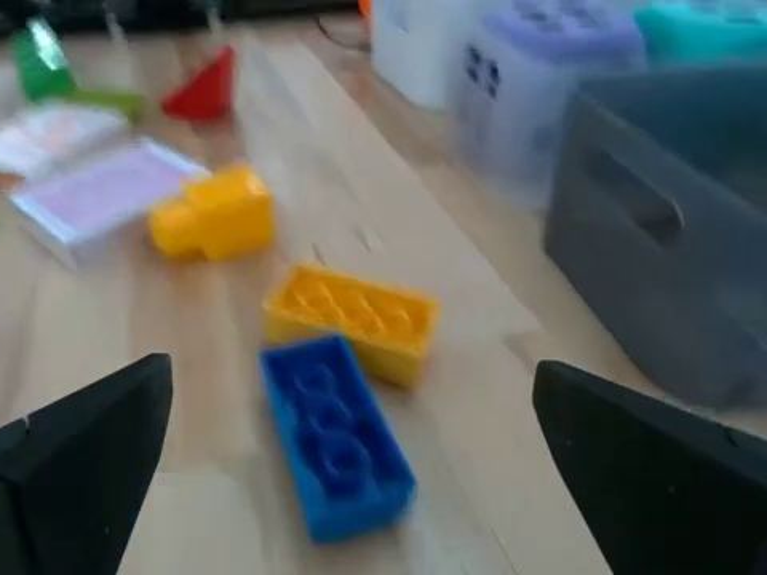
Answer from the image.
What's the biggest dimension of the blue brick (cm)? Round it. 6 centimeters
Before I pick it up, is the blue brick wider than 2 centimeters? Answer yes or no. Yes
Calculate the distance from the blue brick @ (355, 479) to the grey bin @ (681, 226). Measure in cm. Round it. 14 centimeters
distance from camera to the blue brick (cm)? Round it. 15 centimeters
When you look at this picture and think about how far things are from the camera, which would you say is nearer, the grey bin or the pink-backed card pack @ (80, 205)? The grey bin
